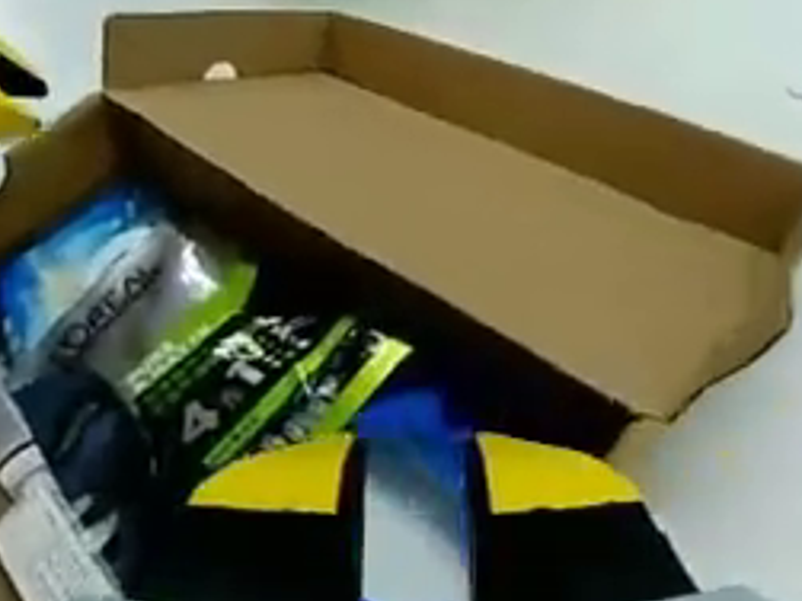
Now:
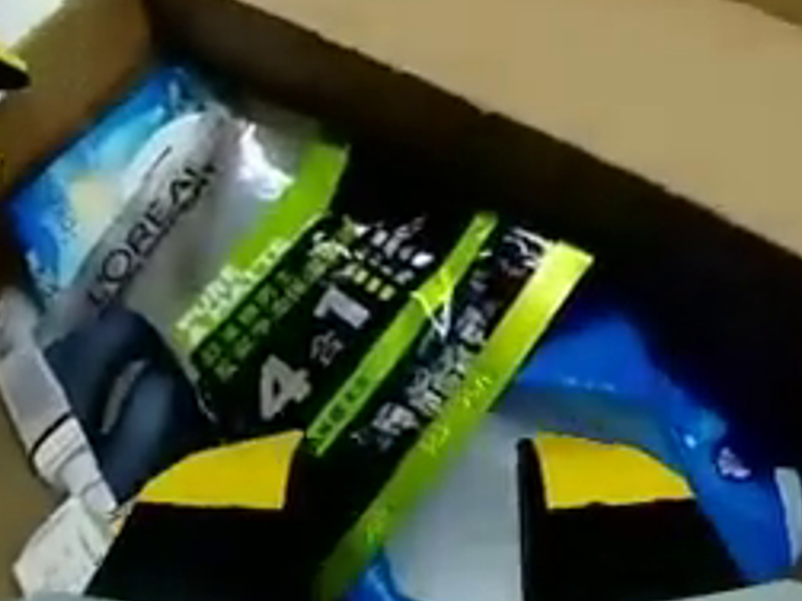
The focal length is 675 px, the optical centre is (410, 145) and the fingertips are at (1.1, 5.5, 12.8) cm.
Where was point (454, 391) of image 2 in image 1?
[313, 426]
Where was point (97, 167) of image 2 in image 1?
[64, 259]
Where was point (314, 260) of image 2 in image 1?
[229, 342]
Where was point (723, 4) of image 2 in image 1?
[566, 175]
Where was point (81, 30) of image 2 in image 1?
[58, 149]
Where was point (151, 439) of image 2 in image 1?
[98, 458]
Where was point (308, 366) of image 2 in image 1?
[218, 408]
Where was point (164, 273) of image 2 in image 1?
[116, 344]
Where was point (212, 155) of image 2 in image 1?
[159, 261]
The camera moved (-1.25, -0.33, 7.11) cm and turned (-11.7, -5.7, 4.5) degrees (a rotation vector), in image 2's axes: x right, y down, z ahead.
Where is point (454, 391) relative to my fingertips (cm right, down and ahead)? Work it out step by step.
Same point in image 1: (313, 426)
Lens distortion: too large to triangulate
Estimated depth ≈ 12.2 cm
Right of the camera ≈ 0.8 cm
Down from the camera ≈ 4.7 cm
Offset = (right, down, depth) - fingertips = (0.8, 4.7, 12.2) - (1.1, 5.5, 12.8) = (-0.3, -0.8, -0.6) cm
If I closed now, would that point be between the fingertips? yes
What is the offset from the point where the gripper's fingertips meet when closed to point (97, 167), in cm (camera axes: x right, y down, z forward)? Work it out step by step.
Same point in image 1: (64, 259)
Lens distortion: too large to triangulate
Estimated depth ≈ 25.0 cm
Right of the camera ≈ -12.6 cm
Down from the camera ≈ 0.9 cm
Offset = (right, down, depth) - fingertips = (-12.6, 0.9, 25.0) - (1.1, 5.5, 12.8) = (-13.7, -4.6, 12.2) cm
If I closed now, would that point be between the fingertips? no
